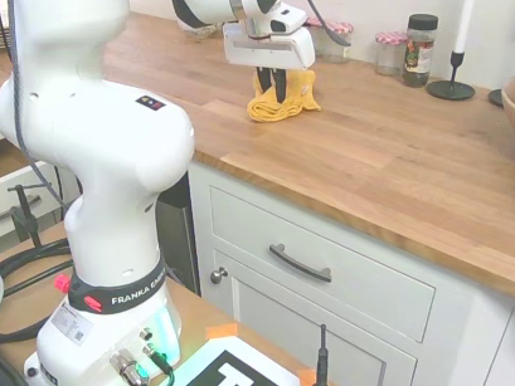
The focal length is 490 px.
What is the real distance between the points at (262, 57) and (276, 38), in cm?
6.7
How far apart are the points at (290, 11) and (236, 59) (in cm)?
16.3
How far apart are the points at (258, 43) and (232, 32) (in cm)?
6.3
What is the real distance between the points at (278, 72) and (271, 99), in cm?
7.3
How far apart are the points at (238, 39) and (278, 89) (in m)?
0.131
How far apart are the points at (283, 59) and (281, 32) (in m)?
0.065
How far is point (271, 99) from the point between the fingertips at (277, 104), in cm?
2.2
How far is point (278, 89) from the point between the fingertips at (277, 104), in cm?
4.8
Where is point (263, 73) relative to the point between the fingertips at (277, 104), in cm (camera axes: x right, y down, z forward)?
-3.1, -5.8, -4.6
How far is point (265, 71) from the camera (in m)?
1.015
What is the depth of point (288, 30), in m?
0.900
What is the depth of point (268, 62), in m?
0.987
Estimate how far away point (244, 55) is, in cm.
101.3
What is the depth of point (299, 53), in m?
0.927
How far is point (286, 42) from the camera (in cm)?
93.4
